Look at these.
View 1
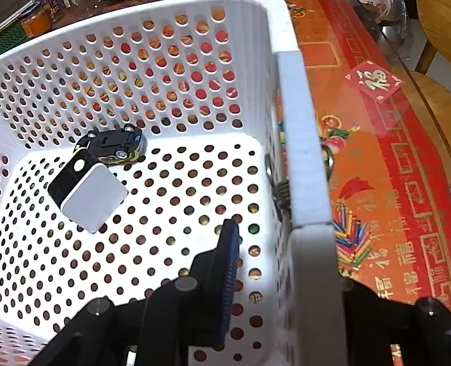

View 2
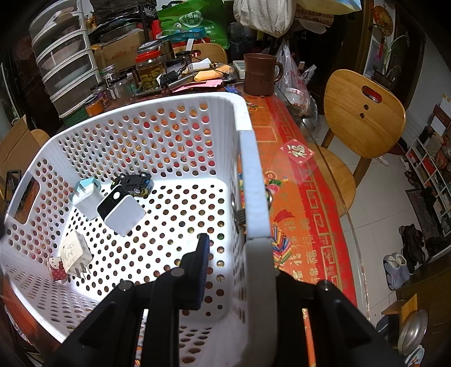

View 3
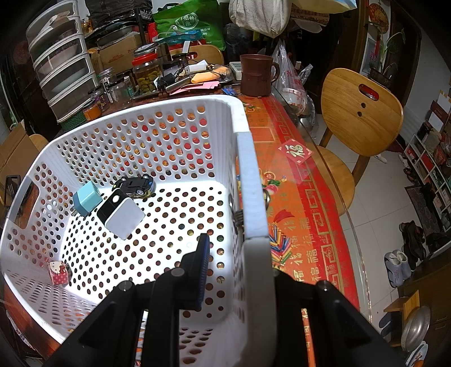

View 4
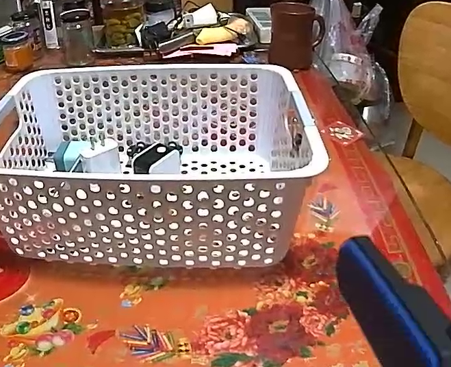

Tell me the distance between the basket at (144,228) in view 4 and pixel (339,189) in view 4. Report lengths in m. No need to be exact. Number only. 0.26
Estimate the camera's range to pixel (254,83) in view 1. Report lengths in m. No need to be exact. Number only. 0.19
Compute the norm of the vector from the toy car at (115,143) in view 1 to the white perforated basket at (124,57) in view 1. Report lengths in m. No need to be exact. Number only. 0.07
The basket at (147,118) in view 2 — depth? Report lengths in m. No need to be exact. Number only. 0.17
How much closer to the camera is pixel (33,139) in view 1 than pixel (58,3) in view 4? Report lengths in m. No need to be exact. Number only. 0.55
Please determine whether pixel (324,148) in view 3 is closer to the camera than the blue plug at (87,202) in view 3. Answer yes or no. No
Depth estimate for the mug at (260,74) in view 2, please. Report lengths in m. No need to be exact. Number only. 0.36
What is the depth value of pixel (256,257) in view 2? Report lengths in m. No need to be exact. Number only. 0.06
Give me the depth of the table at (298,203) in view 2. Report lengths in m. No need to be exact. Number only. 0.22
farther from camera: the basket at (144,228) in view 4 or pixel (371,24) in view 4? pixel (371,24) in view 4
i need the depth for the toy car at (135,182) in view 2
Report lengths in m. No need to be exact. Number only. 0.21
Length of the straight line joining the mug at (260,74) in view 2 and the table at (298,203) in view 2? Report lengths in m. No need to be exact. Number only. 0.35
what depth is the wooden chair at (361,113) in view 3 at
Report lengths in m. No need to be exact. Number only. 0.52
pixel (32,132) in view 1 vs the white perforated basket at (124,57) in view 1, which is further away pixel (32,132) in view 1
